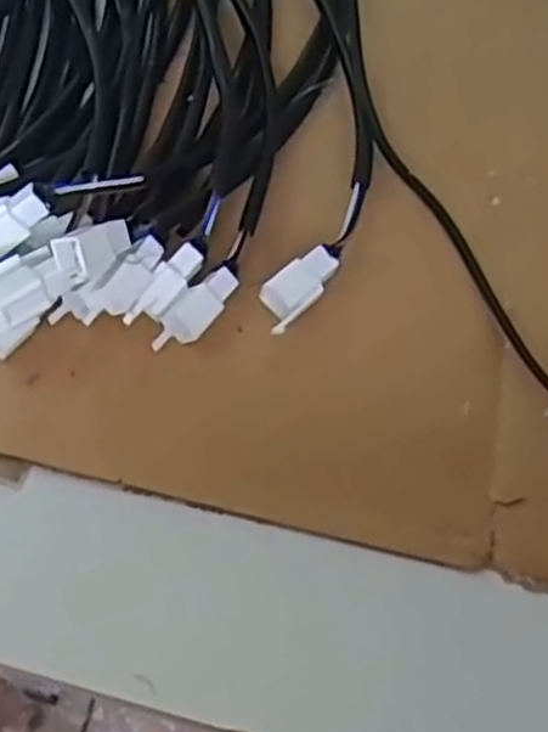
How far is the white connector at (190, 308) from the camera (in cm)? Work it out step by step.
Edges: (233, 273), (156, 351)
True span ≈ 4.2 cm
Span in the image = √((233 - 156)² + (351 - 273)²) = 110 px
Focal length ≈ 870 px
Depth = focal length × true span / span in the image = 870 × 4.2 / 110 = 33.2 cm
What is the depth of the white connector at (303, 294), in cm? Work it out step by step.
Edges: (270, 312), (335, 252)
True span ≈ 3.4 cm
Span in the image = √((335 - 270)² + (312 - 252)²) = 88 px
Depth = focal length × true span / span in the image = 870 × 3.4 / 88 = 33.6 cm
